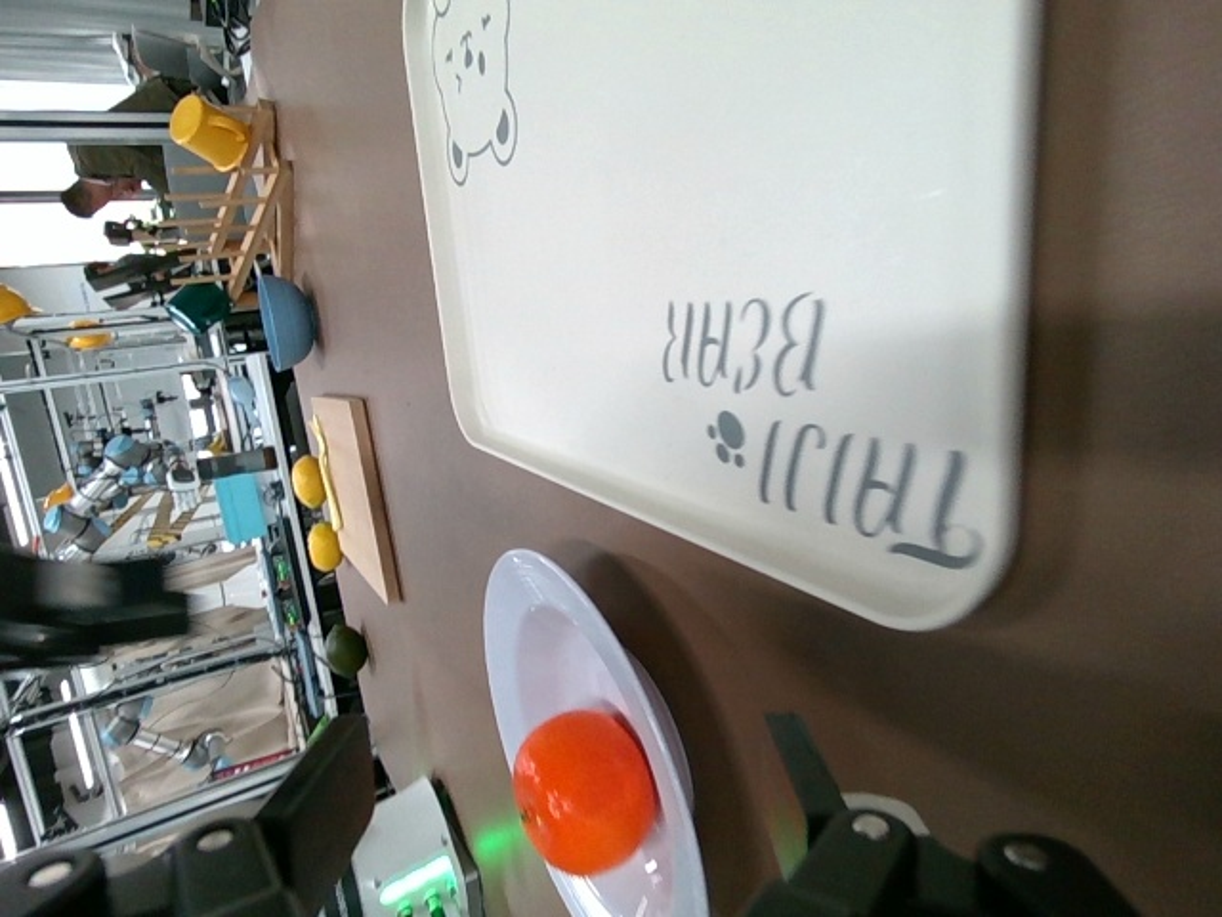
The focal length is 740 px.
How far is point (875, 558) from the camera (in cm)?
20.6
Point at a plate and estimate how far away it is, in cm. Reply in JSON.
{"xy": [558, 660], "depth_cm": 40.6}
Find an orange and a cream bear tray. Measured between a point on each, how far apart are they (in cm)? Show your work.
Orange: at (583, 782), depth ≈ 33.2 cm
Cream bear tray: at (728, 224), depth ≈ 23.3 cm
Difference across the image ≈ 22.5 cm
Depth difference = 33.2 - 23.3 = 9.9 cm
Distance = sqrt(difference across the image^2 + depth difference^2) = sqrt(22.5^2 + 9.9^2) = 24.6 cm
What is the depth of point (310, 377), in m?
1.150
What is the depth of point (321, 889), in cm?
12.5
